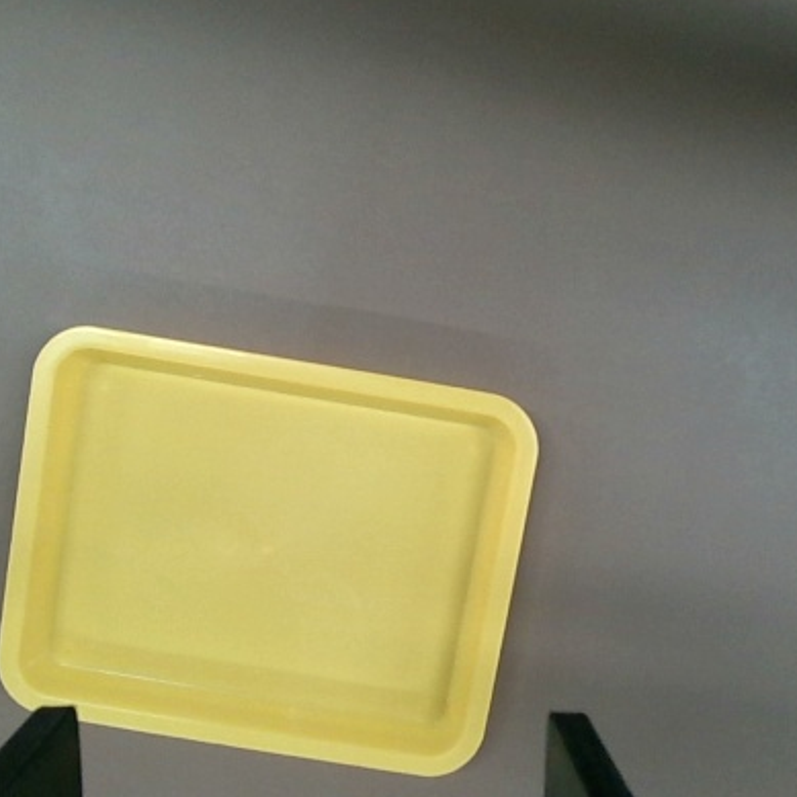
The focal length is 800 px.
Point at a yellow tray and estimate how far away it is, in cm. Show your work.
Pixel: (267, 550)
Edges: (17, 512), (508, 593)
Size in pixels = √((508 − 17)² + (593 − 512)²) = 498 px
Real size ≈ 32.9 cm
Distance = focal length × real size ÷ size in pixels = 800 × 32.9 ÷ 498 = 52.9 cm
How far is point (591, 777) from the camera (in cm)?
12.3
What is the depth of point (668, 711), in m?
0.563
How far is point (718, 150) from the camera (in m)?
0.527
